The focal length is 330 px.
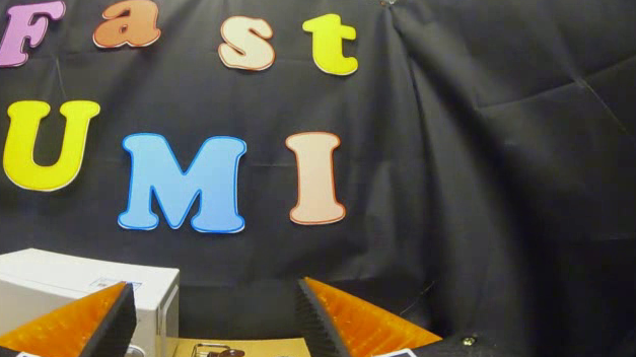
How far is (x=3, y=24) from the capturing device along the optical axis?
63.0 centimetres

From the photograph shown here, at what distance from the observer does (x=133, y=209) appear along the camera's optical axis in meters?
0.765

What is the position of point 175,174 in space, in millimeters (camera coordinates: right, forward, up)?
(-385, 822, 7)

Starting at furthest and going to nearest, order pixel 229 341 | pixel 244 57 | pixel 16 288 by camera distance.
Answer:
pixel 244 57, pixel 229 341, pixel 16 288

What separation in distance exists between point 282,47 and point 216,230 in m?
0.713

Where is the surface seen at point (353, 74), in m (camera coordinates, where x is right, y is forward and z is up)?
(0.141, 1.083, 0.401)

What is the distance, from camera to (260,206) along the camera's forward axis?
2.913 feet

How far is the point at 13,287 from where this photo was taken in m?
0.337

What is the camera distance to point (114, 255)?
726 mm

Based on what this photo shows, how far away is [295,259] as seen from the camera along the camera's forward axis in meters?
0.892

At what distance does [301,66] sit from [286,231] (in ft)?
1.979

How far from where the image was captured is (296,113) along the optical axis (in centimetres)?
97.8

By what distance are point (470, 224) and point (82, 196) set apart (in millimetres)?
1098

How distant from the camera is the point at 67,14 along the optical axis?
0.744m

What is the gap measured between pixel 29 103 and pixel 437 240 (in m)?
1.351

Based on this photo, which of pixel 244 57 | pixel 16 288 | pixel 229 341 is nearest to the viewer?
pixel 16 288

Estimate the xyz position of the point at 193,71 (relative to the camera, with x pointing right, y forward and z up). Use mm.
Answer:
(-370, 889, 375)

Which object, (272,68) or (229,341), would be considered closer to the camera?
(229,341)

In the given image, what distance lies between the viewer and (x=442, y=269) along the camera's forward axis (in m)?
0.906

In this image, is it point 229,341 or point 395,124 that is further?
point 395,124

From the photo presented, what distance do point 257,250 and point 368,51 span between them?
34.54 inches

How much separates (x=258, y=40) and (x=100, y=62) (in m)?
0.535
